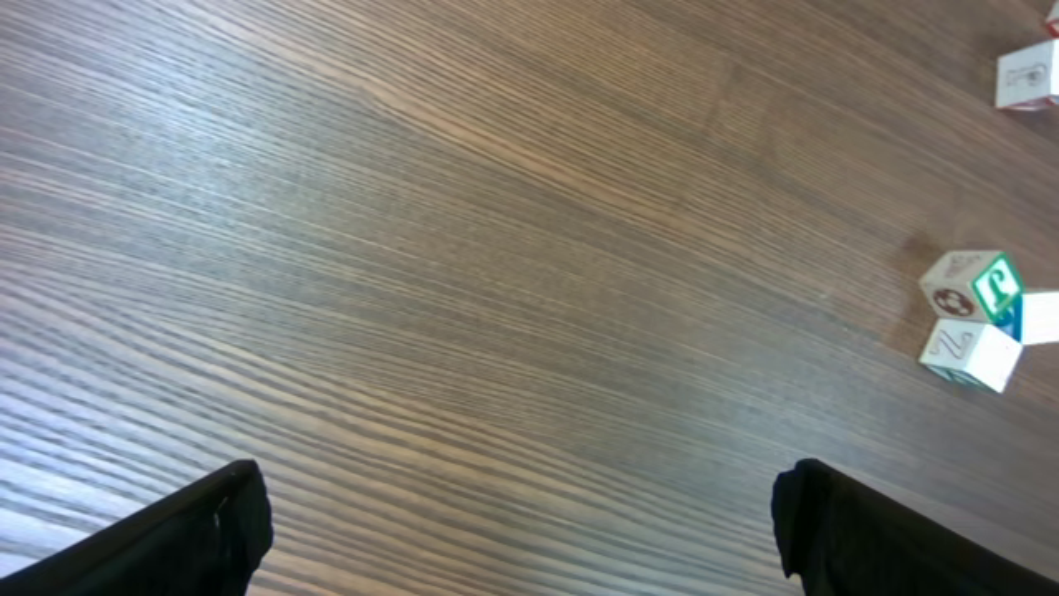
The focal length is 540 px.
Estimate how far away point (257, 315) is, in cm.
23.8
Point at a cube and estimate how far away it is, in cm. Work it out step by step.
Position in the image: (972, 282)
Edges: (971, 250), (971, 320)
Size in the image = 320 - 250 = 70 px
Actual size: about 3.9 cm
Depth = focal length * actual size / size in the image = 540 * 3.9 / 70 = 30.1 cm
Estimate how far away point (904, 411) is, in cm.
32.1
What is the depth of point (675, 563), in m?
0.293
